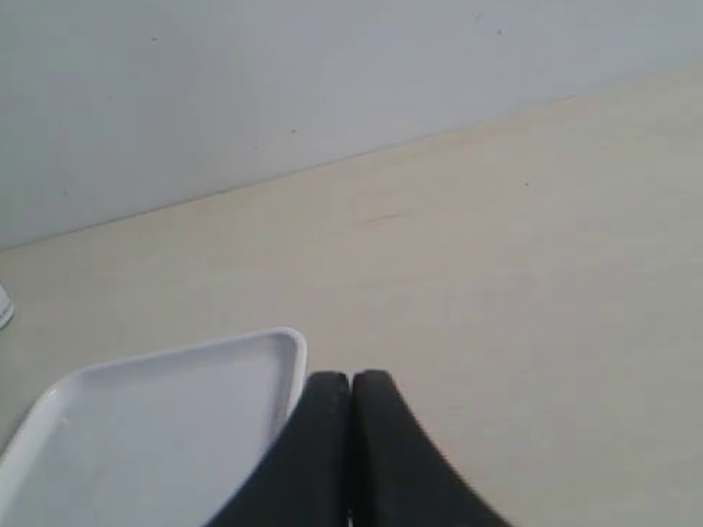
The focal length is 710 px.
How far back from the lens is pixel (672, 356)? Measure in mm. Approx. 374 millimetres.
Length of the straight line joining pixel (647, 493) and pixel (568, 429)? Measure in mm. Approx. 48 millimetres.
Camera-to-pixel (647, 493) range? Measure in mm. Approx. 315 millimetres.
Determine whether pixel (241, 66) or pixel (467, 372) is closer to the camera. Pixel (467, 372).
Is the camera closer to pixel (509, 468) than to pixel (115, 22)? Yes.
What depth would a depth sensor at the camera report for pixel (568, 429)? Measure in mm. Approx. 354 millimetres.
